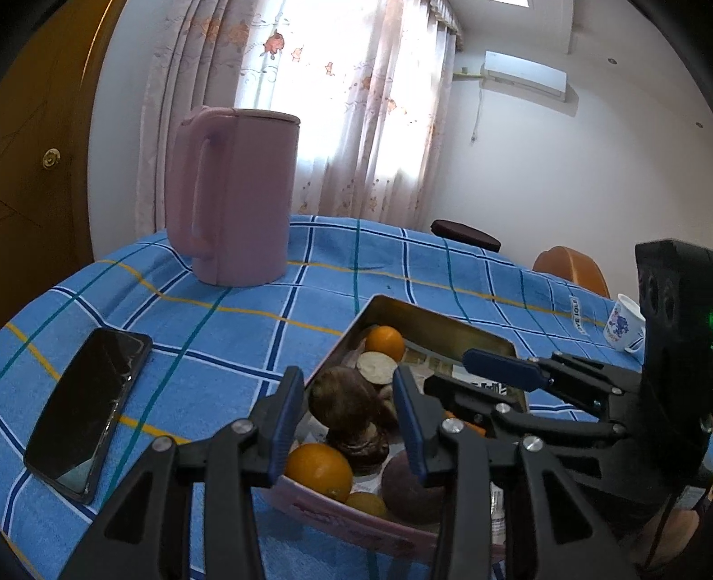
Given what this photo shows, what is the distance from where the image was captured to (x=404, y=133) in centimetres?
181.8

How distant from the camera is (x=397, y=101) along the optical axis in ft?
4.955

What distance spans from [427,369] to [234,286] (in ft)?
0.786

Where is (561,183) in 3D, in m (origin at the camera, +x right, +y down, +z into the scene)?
(1.867, -0.994, 1.863)

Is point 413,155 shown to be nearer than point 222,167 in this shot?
No

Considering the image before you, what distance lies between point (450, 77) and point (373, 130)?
4.470ft

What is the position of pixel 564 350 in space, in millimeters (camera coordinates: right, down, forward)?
(321, 88, 327)

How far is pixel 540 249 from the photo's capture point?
84.34 inches

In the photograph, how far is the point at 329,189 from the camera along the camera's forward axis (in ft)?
4.539

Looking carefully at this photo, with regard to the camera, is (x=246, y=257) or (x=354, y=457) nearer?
(x=354, y=457)

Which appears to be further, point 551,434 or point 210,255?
point 210,255

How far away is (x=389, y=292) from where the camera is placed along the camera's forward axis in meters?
0.382

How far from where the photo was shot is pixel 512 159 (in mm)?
2046

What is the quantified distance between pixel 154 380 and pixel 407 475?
0.620 feet

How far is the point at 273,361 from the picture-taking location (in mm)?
215

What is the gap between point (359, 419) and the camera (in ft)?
0.451

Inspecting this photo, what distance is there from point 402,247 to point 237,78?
82.9 cm
